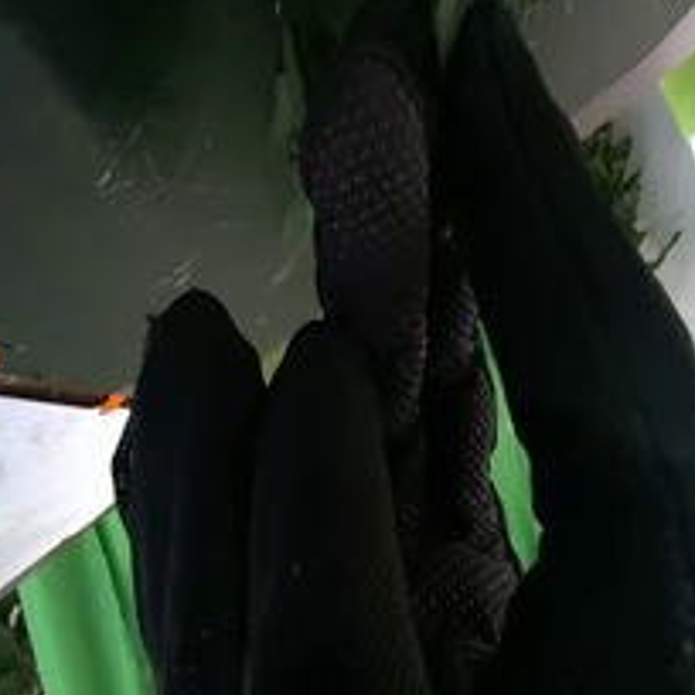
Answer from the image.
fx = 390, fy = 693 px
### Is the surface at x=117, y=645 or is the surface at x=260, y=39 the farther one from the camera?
The surface at x=117, y=645.

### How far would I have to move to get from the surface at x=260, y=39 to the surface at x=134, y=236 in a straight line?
5.2 cm.

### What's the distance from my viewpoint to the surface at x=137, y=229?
11.0 cm.

